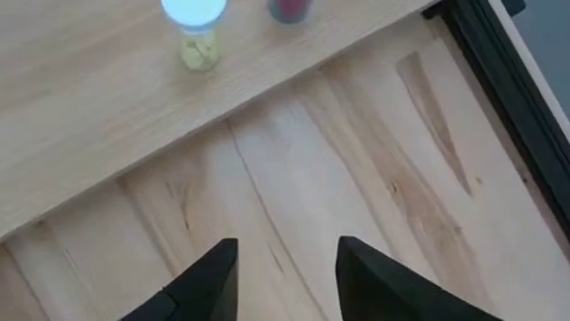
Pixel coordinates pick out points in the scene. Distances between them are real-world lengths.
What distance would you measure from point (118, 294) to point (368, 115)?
7.81 inches

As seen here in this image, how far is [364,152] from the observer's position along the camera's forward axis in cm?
28.1

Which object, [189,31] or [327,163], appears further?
[327,163]

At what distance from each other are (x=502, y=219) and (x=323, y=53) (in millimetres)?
170

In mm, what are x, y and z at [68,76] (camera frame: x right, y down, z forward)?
(-114, -44, 212)

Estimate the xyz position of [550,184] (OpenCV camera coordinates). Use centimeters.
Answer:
(17.7, 1.7, 29.1)

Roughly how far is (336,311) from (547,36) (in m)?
1.369

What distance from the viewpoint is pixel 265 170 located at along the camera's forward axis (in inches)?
10.58

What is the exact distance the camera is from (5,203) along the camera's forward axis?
199 millimetres

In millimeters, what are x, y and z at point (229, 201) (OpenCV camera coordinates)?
(-36, 26, 263)

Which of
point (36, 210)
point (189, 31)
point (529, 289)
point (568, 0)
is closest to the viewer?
point (189, 31)

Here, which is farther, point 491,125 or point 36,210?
point 491,125

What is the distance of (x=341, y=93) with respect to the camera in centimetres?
28.3

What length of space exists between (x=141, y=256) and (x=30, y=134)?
96 mm

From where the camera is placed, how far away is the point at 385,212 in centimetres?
27.9

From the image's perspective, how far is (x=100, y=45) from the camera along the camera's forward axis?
21.6cm

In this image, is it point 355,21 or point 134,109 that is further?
point 355,21

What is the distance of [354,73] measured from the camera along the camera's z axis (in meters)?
0.287

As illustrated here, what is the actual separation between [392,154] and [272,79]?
10.3 centimetres

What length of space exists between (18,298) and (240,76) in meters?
0.189

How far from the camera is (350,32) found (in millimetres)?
241

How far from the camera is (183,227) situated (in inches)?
10.08

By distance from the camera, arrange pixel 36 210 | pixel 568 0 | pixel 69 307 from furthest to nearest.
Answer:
pixel 568 0 > pixel 69 307 > pixel 36 210
